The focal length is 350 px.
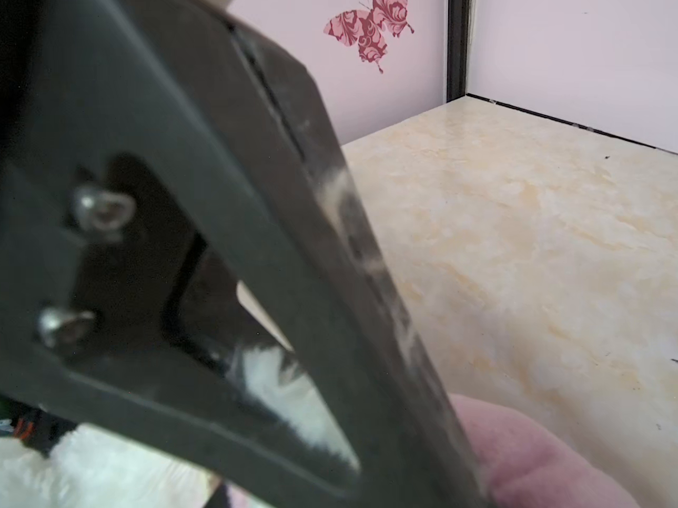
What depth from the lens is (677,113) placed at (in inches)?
18.13

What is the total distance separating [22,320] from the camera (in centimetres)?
5.5

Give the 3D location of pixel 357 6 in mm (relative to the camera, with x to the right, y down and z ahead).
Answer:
(34, -408, 610)

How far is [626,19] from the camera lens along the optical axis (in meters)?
0.473

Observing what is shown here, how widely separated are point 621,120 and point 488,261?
1.201 ft

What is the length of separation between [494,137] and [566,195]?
18.1 cm

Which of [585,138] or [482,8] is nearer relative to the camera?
[585,138]

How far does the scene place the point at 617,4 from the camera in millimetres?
474

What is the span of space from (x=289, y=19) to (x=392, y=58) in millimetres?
216

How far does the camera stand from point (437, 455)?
4.7 cm

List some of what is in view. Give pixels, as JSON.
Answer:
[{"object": "pink shirt", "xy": [568, 493]}]

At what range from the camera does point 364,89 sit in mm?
687

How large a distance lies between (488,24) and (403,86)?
0.607 feet

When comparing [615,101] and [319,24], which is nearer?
[615,101]

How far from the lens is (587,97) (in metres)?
0.551

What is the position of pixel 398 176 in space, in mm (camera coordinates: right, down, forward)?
(91, -111, 531)

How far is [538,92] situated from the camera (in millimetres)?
617

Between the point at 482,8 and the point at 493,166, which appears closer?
the point at 493,166
